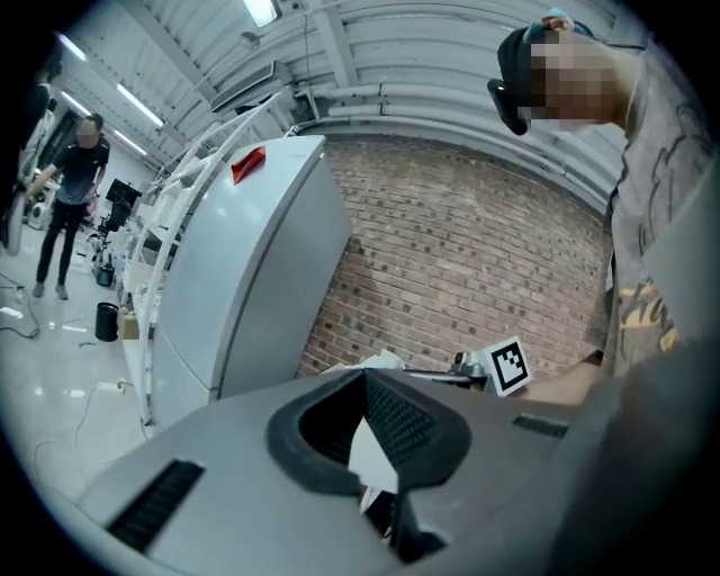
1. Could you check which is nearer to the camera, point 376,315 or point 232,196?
point 232,196
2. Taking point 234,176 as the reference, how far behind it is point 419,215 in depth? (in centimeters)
49.3 centimeters
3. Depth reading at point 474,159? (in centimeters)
97.7 centimeters
